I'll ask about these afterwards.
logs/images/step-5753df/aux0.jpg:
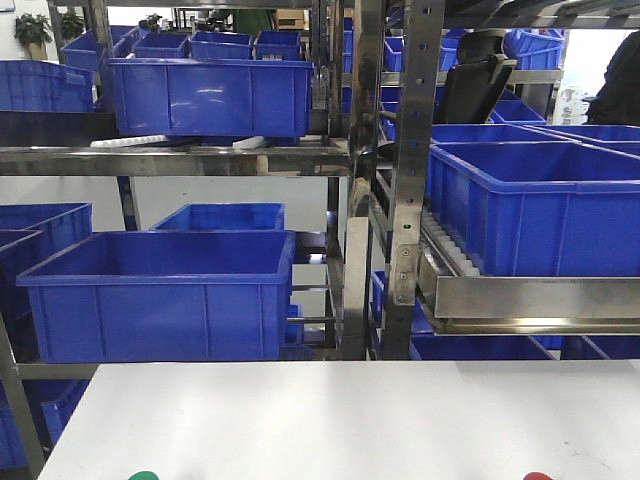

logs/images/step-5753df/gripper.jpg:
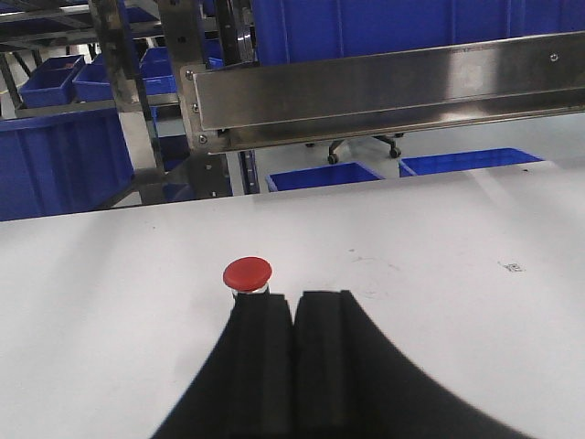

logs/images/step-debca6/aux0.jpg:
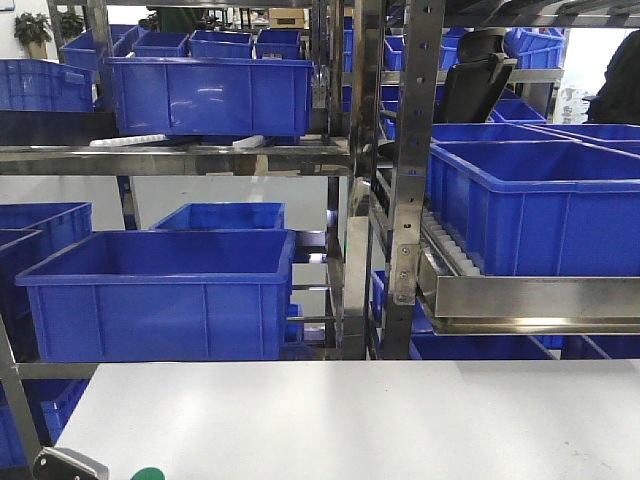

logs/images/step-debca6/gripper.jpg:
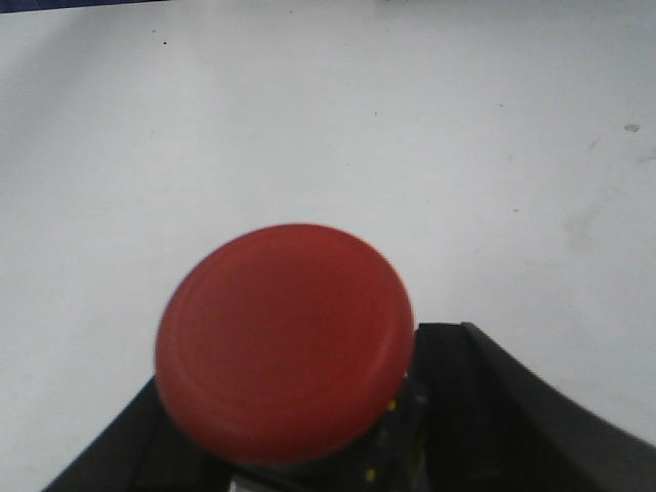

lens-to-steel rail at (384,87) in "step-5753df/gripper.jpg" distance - 55.4 cm
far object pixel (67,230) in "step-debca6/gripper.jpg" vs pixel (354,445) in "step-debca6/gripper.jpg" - pixel (67,230) in "step-debca6/gripper.jpg"
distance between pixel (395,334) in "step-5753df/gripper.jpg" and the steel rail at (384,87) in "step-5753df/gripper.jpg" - 31.4 cm
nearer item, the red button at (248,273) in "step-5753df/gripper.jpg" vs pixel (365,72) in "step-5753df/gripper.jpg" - the red button at (248,273) in "step-5753df/gripper.jpg"
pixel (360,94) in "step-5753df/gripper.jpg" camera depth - 55.7 cm
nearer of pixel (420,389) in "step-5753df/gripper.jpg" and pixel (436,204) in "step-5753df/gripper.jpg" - pixel (420,389) in "step-5753df/gripper.jpg"
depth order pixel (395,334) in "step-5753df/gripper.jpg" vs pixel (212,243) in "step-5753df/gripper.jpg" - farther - pixel (212,243) in "step-5753df/gripper.jpg"
